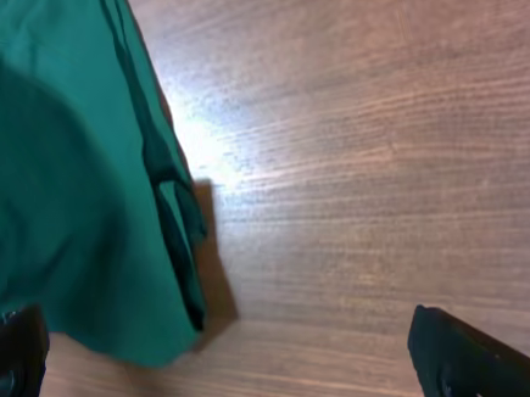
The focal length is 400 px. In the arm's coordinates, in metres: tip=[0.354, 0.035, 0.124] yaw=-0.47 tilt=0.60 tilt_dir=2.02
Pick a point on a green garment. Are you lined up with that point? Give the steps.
Green garment: at (26, 206)
Spot straight below the gripper: (358, 227)
Offset right in the image ≈ -0.274 m
Offset up in the image ≈ -0.008 m (measured in the arm's xy plane; from this camera angle, the point appears above the landing spot)
Image right, in the arm's axes = (cos(yaw), sin(yaw)) = (cos(-0.47), sin(-0.47)) = (0.892, -0.453)
Image up, in the arm's axes = (-sin(yaw), cos(yaw)) = (0.453, 0.892)
Move = offset right × image right + offset up × image up = -0.274 × (0.892, -0.453) + (-0.008) × (0.453, 0.892) = (-0.248, 0.117) m
Target = tip + move = (0.354, 0.035) + (-0.248, 0.117) = (0.106, 0.152) m
Length of the move = √((-0.248)² + 0.117²) = 0.274 m
Lined up (within 0.02 m)? 0.274 ≥ 0.02, so no
